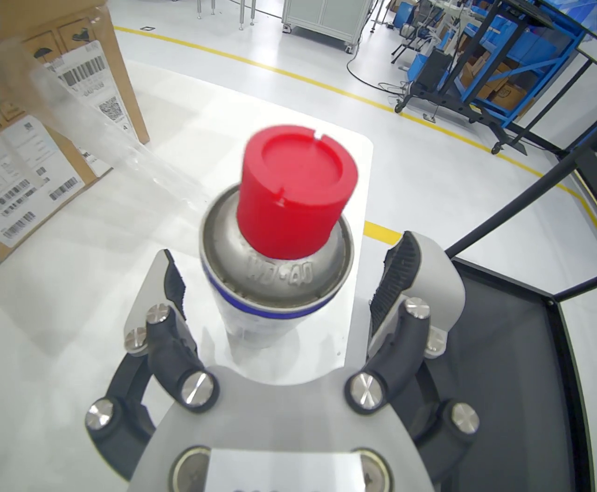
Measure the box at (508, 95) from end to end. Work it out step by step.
True span: about 24.3 cm
Opposite edges: (500, 106), (516, 86)
Span in the image = sqrt((516 - 500)^2 + (106 - 86)^2) = 26 px
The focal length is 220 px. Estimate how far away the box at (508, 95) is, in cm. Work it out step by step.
Distance from the camera = focal length * true span / span in the image = 220 * 24.3 / 26 = 205.6 cm
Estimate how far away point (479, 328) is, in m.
0.472
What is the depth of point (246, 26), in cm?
262.5
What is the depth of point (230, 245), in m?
0.077
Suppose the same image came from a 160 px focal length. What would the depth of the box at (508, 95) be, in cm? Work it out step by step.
Distance from the camera = focal length * true span / span in the image = 160 * 24.3 / 26 = 149.5 cm
